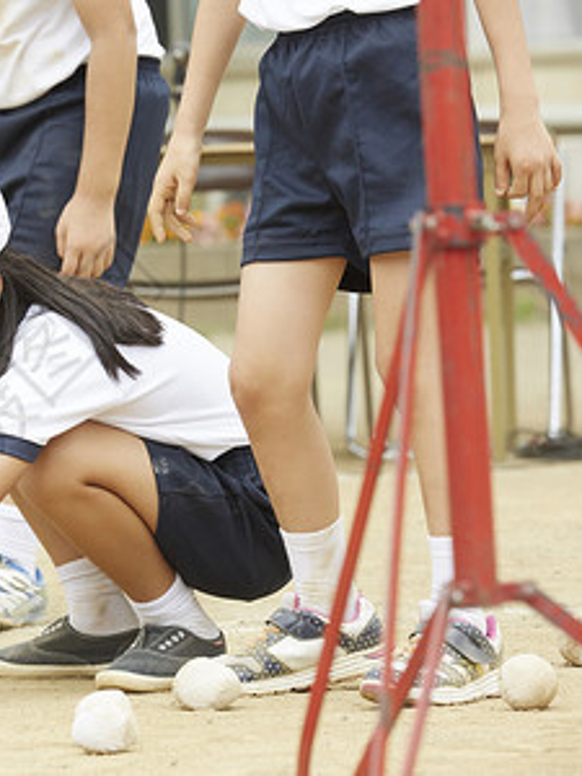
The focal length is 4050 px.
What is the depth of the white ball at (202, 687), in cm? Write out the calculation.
Endpoints: (172, 687), (241, 688)
Real span ≈ 10.4 cm
Span in the image = √((241 − 172)² + (688 − 687)²) = 69 px
Depth = focal length × real span / span in the image = 4050 × 10.4 / 69 = 610.4 cm
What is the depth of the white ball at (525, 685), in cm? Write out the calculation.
Endpoints: (499, 682), (558, 682)
Real span ≈ 8.4 cm
Span in the image = 558 − 499 = 59 px
Depth = focal length × real span / span in the image = 4050 × 8.4 / 59 = 576.6 cm
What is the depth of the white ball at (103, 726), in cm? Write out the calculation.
Endpoints: (71, 723), (136, 723)
Real span ≈ 8.8 cm
Span in the image = 136 − 71 = 65 px
Depth = focal length × real span / span in the image = 4050 × 8.8 / 65 = 548.3 cm
